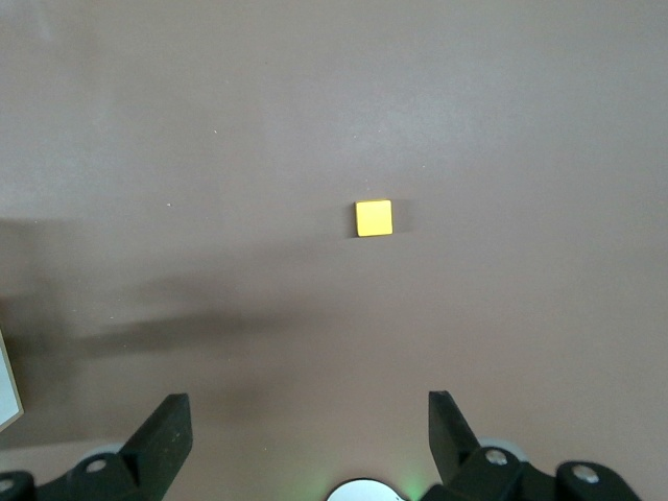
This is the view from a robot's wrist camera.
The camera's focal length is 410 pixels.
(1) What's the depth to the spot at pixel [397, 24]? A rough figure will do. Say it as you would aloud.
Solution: fifty-nine centimetres
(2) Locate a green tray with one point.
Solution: no green tray in view
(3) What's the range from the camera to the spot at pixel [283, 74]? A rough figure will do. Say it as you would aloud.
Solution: sixty-one centimetres
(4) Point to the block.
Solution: [373, 218]
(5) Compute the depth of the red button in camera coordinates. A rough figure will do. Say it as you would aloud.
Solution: not in the image
